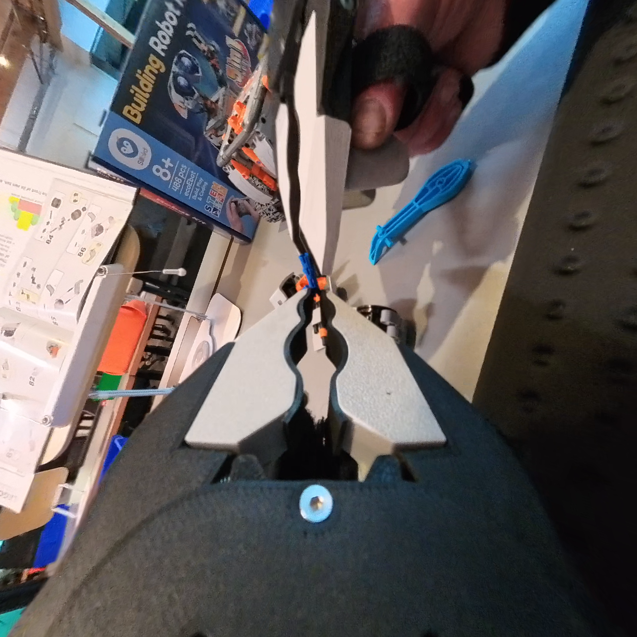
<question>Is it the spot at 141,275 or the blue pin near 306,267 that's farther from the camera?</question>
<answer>spot at 141,275</answer>
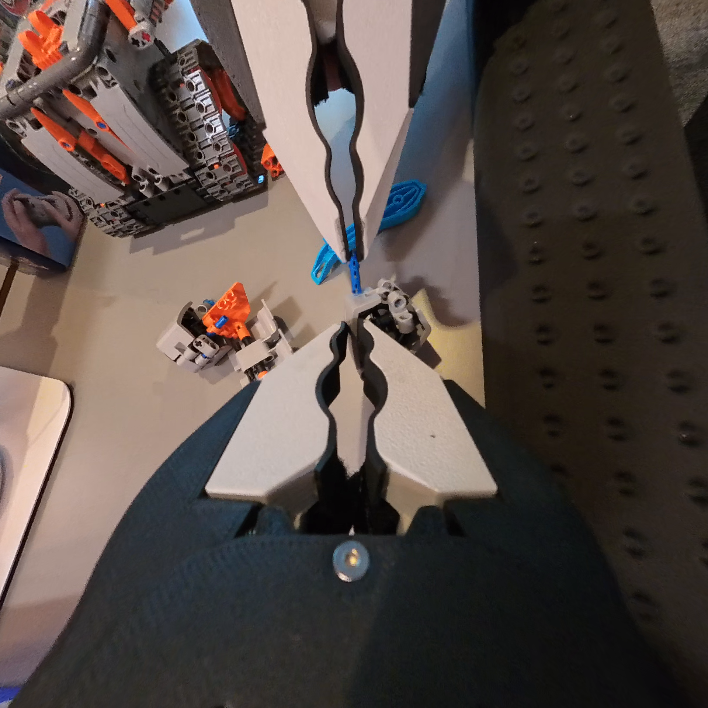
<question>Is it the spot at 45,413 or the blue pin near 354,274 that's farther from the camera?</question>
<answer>spot at 45,413</answer>
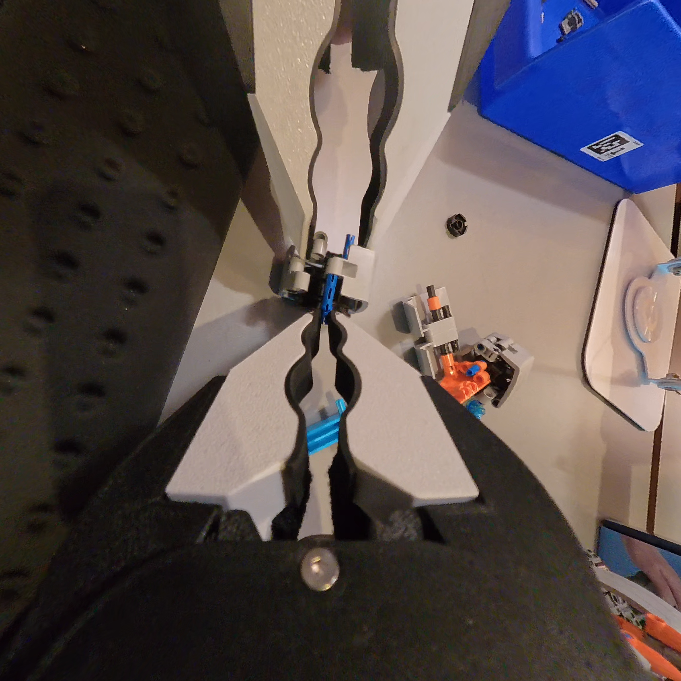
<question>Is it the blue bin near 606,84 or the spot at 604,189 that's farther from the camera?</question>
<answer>spot at 604,189</answer>
